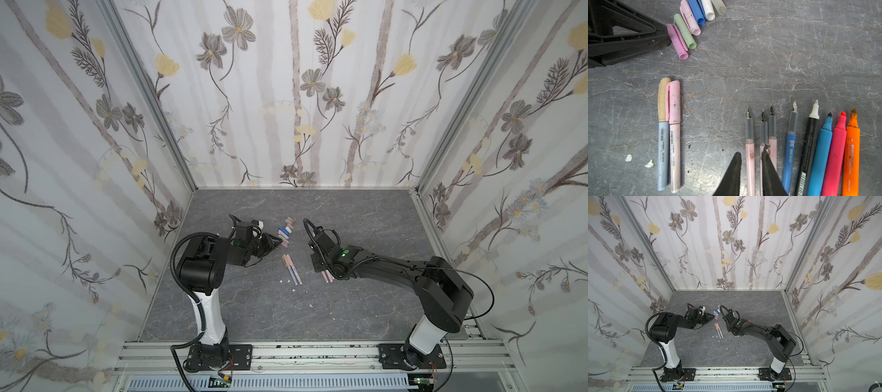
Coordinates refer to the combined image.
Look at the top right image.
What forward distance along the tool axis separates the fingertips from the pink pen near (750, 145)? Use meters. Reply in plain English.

Moving straight along its axis, the tool tip reaches the level of the pink pen near (750, 145) after 0.046 m.

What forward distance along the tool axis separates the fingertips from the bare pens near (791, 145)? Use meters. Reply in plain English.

Moving straight along its axis, the tool tip reaches the level of the bare pens near (791, 145) after 0.048 m.

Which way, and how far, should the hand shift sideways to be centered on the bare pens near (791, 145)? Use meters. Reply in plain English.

Compared with the fingertips, the bare pens near (791, 145) sit off to the side by 0.057 m right.

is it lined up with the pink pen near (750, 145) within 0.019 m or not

no

